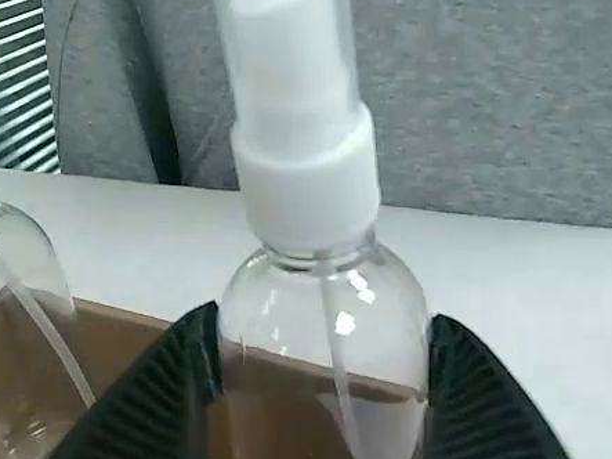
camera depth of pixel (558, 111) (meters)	0.34
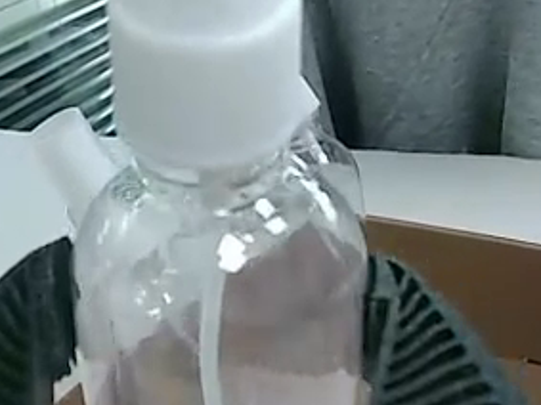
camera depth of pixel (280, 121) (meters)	0.11
